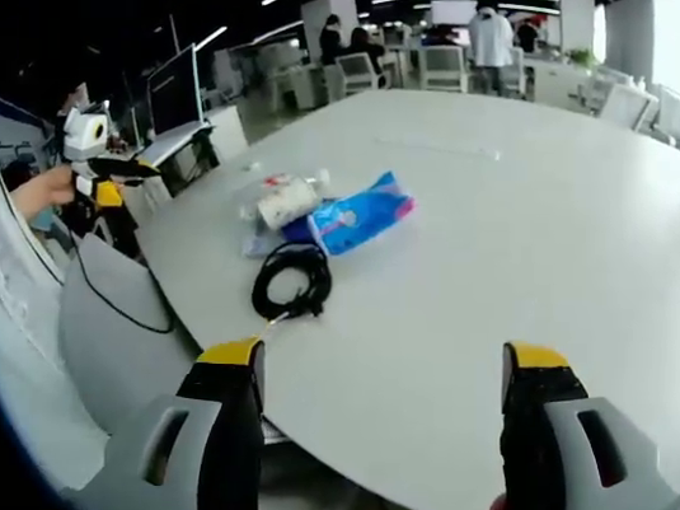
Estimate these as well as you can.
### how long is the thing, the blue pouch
About 13.3 cm, I think.

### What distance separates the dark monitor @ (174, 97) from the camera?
Around 56.3 cm.

